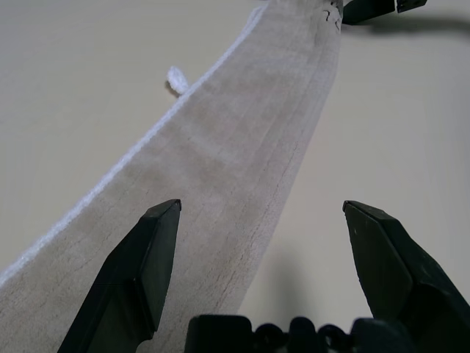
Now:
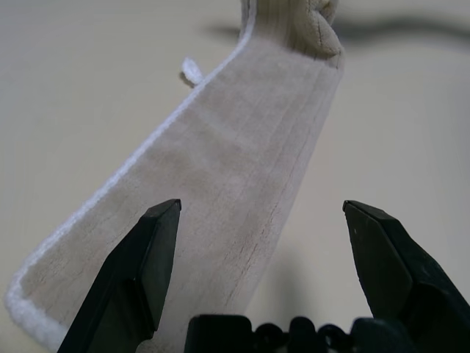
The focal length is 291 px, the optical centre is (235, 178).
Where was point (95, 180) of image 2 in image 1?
[68, 199]
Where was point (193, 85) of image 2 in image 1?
[178, 95]
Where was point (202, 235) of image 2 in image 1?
[177, 261]
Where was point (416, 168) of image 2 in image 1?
[409, 183]
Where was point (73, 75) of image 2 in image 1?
[53, 85]
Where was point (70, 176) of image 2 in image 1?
[42, 195]
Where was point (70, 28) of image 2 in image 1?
[54, 35]
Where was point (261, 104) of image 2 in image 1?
[247, 116]
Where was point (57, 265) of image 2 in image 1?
[19, 295]
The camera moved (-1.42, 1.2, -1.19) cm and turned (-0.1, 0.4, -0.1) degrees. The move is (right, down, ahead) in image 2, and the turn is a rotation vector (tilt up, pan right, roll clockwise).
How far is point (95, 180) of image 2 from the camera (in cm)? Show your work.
Same point in image 1: (68, 199)
Lens distortion: small
With the camera's turn undone = (68, 199) rotated by (0.1, -0.4, 0.1) degrees = (65, 198)
Shift in x = 65 - 95 = -30 px
Pixels from centre = 65 - 235 = -170 px
Depth = (focal length × move right - pixels from centre × move ahead) / shift = (291 × (-1.42) - (-170) × (-1.19)) / (-30) = (-413.22 - 202.3) / (-30) = -615.52 / (-30) = 20.5 cm
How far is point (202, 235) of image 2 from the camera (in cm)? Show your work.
Same point in image 1: (177, 261)
Lens distortion: small
With the camera's turn undone = (177, 261) rotated by (0.1, -0.4, 0.1) degrees = (175, 260)
Shift in x = 175 - 202 = -27 px
Pixels from centre = 175 - 235 = -60 px
Depth = (focal length × move right - pixels from centre × move ahead) / shift = (291 × (-1.42) - (-60) × (-1.19)) / (-27) = (-413.22 - 71.4) / (-27) = -484.62 / (-27) = 17.9 cm
